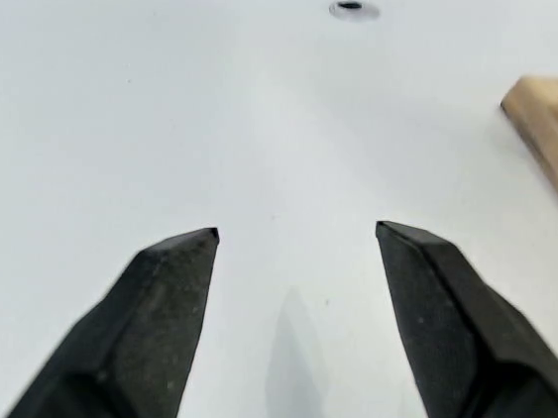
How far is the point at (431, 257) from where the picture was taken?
about 6.6 cm
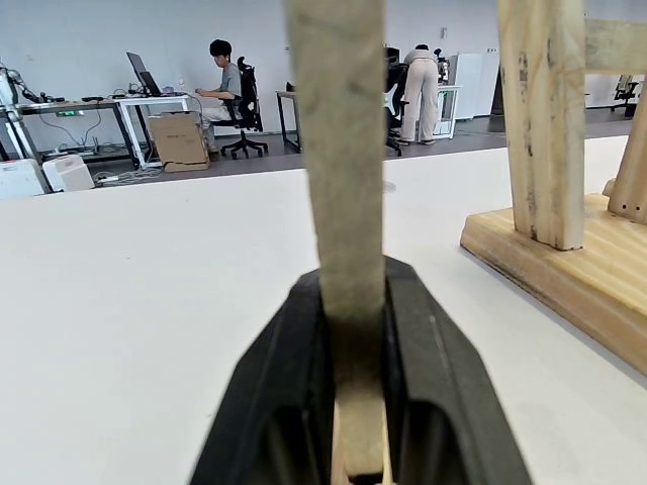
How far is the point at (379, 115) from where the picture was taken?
about 5.0 cm
